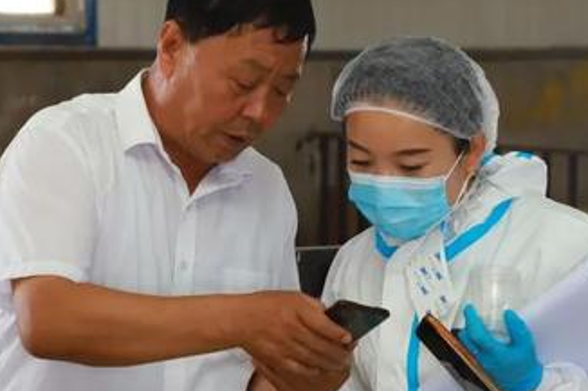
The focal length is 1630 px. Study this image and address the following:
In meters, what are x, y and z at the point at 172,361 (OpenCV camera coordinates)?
(-0.16, 0.22, 2.18)

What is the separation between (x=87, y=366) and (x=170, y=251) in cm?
19

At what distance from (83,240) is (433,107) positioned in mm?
528

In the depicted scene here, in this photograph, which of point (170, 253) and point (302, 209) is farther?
point (302, 209)

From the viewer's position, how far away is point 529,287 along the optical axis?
89.9 inches

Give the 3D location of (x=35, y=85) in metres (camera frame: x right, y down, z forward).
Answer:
(-1.58, -0.67, 10.00)

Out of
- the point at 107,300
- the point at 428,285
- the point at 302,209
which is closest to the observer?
the point at 107,300

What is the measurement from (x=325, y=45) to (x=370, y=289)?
8.29m

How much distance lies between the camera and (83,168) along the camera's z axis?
2103 mm

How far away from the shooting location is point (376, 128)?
7.46 ft

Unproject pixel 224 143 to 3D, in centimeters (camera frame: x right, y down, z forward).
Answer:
(-9, -7, 216)

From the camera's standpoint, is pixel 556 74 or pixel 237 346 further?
pixel 556 74

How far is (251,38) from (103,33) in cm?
813

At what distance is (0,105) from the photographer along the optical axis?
9927mm

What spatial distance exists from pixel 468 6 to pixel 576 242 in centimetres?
885

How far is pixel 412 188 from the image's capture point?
226 centimetres

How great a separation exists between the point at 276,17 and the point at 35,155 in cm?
36

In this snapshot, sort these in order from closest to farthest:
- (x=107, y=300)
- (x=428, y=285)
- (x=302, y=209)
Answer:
(x=107, y=300), (x=428, y=285), (x=302, y=209)

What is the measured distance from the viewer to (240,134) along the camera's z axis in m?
2.15

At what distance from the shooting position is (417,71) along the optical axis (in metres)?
2.24

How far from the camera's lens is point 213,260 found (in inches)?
87.8

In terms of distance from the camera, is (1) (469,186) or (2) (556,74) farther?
(2) (556,74)

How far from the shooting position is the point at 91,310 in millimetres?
1956
